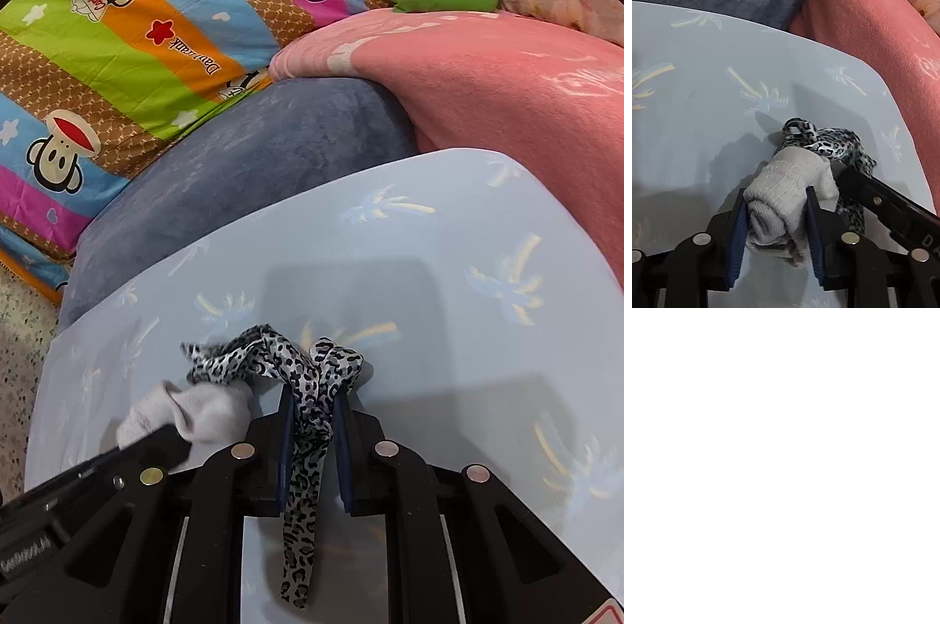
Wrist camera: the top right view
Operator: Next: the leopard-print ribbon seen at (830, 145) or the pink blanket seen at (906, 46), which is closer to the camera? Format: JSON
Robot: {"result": "leopard-print ribbon"}
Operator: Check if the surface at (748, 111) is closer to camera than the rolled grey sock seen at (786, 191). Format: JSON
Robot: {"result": false}
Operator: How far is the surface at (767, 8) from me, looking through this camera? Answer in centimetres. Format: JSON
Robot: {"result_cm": 43.0}
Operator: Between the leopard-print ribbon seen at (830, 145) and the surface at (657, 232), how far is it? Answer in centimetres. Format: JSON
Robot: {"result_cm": 10.7}
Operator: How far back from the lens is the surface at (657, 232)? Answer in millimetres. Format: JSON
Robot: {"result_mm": 103}
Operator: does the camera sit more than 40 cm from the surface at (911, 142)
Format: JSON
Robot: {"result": false}
